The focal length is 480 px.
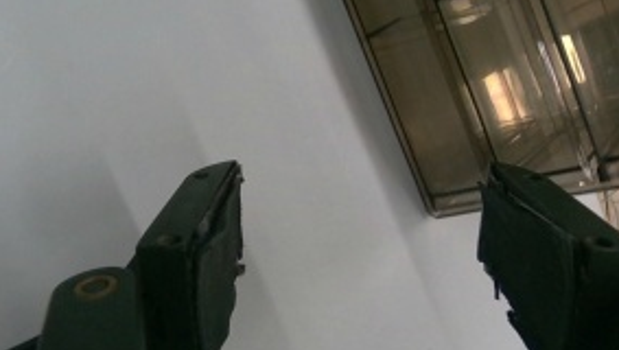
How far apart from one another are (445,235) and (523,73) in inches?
3.21

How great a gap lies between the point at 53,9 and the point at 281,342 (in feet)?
0.379

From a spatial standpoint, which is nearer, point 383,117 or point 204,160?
point 204,160

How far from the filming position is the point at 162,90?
0.142 metres

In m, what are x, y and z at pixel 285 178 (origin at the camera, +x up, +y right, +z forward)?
(-0.001, -0.008, 0.163)

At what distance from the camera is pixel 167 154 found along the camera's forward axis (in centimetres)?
13.9

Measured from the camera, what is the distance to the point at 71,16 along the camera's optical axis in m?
0.129

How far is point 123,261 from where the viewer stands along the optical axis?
0.126 m

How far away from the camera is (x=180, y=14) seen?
150 millimetres

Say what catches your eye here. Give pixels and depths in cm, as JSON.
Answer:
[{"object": "drawer box", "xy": [558, 49], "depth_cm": 15.0}]

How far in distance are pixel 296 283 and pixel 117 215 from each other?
0.061 meters

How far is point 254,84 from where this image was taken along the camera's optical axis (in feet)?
0.535

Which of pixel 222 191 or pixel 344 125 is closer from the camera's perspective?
pixel 222 191

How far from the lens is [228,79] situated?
6.17 inches

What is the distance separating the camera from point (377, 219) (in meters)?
0.187

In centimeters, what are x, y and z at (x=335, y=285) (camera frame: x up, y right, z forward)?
(-3.9, 0.9, 16.8)

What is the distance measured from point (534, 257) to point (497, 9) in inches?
4.25

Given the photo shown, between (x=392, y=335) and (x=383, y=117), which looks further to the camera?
(x=383, y=117)
